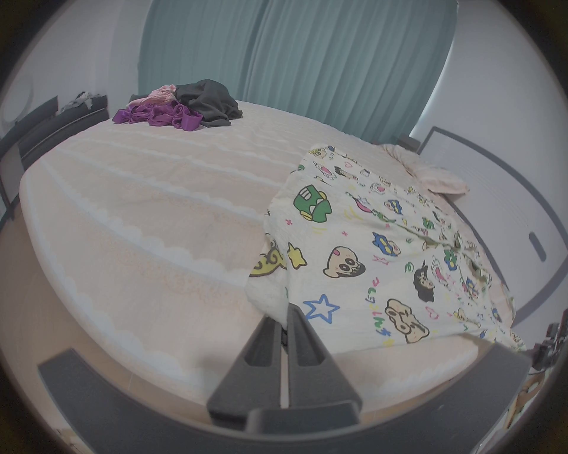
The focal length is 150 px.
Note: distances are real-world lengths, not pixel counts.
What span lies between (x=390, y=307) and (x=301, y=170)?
9.49 inches

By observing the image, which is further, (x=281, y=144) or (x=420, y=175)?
(x=420, y=175)

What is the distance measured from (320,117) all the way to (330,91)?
0.266 meters

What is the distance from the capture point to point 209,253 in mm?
120

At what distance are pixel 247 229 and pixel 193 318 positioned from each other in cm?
9.1

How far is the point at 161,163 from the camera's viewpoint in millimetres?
191

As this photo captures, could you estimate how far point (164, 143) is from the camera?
9.53 inches

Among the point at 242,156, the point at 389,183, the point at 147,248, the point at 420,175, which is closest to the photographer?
the point at 147,248

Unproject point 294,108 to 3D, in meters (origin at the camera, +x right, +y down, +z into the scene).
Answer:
(0.114, -1.130, 1.239)

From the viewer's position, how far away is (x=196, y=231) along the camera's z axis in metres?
0.130

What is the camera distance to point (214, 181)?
0.190 m

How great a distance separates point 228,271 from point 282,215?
74 millimetres

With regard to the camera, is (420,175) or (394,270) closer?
(394,270)

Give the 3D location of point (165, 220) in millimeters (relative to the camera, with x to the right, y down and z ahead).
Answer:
(-114, -6, 128)

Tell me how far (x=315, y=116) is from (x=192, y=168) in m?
1.520

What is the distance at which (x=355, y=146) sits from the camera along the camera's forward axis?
0.688 m

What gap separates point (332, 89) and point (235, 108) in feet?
3.927

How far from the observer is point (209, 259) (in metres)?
0.116

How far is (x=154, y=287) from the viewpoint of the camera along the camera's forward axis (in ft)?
0.288

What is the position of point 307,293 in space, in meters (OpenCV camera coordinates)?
(0.018, 0.047, 0.102)

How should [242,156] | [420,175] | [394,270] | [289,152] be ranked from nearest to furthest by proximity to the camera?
[394,270] < [242,156] < [289,152] < [420,175]

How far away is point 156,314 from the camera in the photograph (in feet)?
0.250

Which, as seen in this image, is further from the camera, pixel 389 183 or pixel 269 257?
pixel 389 183
